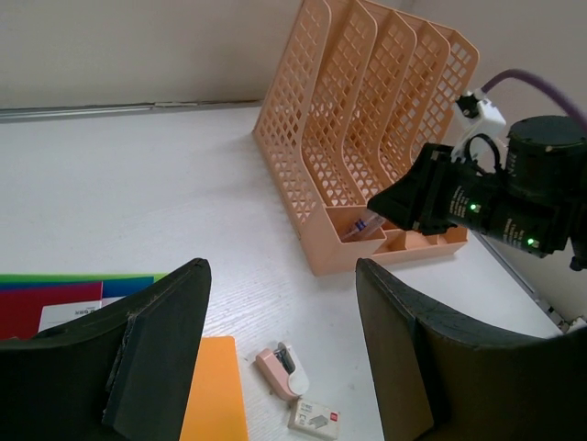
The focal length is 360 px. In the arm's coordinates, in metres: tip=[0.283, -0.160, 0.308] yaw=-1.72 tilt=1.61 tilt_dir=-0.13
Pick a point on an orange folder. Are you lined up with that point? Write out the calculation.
Orange folder: at (215, 417)
Spot straight below the gripper: (185, 427)
Gap right in the picture ~ 0.023 m
Gap up in the picture ~ 0.003 m
Picture right, in the arm's axes = (cos(yaw), sin(yaw)) = (cos(-1.72), sin(-1.72)) = (-0.149, -0.989)
Picture up, in the arm's axes = (-sin(yaw), cos(yaw)) = (0.989, -0.149)
Move = gap right * picture right + gap up * picture up = 0.023 * (-0.149, -0.989) + 0.003 * (0.989, -0.149) = (0.000, -0.023) m
Goal = tip + move = (0.283, -0.160) + (0.000, -0.023) = (0.283, -0.183) m
Length of the move = sqrt(0.000**2 + (-0.023)**2) = 0.023 m
Lined up (within 0.02 m)? 0.023 >= 0.02, so no
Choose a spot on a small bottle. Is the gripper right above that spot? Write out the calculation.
Small bottle: at (368, 224)
Spot straight below the gripper: (185, 427)
Gap right in the picture ~ 0.184 m
Gap up in the picture ~ 0.242 m
Picture right, in the arm's axes = (cos(yaw), sin(yaw)) = (cos(-1.72), sin(-1.72)) = (-0.149, -0.989)
Picture up, in the arm's axes = (-sin(yaw), cos(yaw)) = (0.989, -0.149)
Move = gap right * picture right + gap up * picture up = 0.184 * (-0.149, -0.989) + 0.242 * (0.989, -0.149) = (0.212, -0.218) m
Goal = tip + move = (0.283, -0.160) + (0.212, -0.218) = (0.495, -0.378) m
Length of the move = sqrt(0.212**2 + (-0.218)**2) = 0.304 m
Lined up (within 0.02 m)? 0.304 >= 0.02, so no
